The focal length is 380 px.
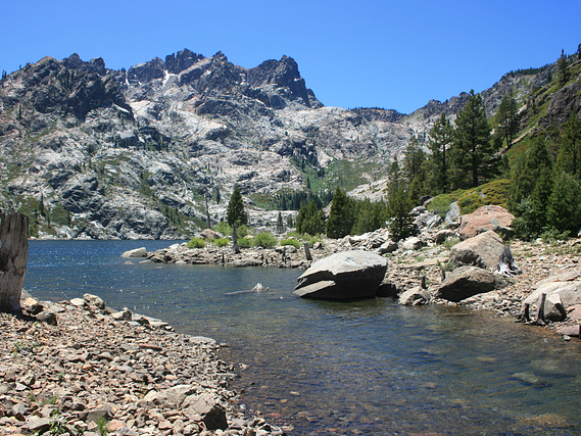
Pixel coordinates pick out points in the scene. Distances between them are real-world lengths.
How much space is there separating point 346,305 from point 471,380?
47.5ft

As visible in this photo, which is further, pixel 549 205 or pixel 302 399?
pixel 549 205

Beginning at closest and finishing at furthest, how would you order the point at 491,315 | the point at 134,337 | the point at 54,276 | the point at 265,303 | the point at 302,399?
the point at 302,399 → the point at 134,337 → the point at 491,315 → the point at 265,303 → the point at 54,276

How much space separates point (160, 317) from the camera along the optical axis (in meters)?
24.2

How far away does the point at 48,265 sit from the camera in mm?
65243

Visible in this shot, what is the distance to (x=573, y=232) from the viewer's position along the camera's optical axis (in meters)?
31.7

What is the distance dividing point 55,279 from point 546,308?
5007cm

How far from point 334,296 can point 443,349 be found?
14.1 m

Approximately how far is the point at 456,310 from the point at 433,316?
204cm

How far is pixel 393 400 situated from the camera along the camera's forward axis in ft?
38.5

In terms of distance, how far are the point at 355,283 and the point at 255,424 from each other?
21001 mm

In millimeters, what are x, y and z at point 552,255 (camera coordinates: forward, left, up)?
(27648, -18709, -2709)

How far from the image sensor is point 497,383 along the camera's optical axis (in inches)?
504

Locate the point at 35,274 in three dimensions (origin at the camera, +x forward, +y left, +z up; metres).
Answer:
(51.85, 35.88, -7.91)

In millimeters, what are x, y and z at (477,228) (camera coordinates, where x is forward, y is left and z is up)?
(37464, -18164, -1010)

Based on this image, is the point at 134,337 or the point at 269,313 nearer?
the point at 134,337

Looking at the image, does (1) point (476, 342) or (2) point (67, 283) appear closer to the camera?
(1) point (476, 342)

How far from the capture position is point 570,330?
17.0 metres

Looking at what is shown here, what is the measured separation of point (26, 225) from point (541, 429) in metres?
17.1

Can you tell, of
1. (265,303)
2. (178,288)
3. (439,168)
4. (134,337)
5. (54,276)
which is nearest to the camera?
(134,337)

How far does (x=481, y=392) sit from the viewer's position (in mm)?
12191

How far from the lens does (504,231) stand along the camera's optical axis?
36441mm

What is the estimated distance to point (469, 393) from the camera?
1215 cm
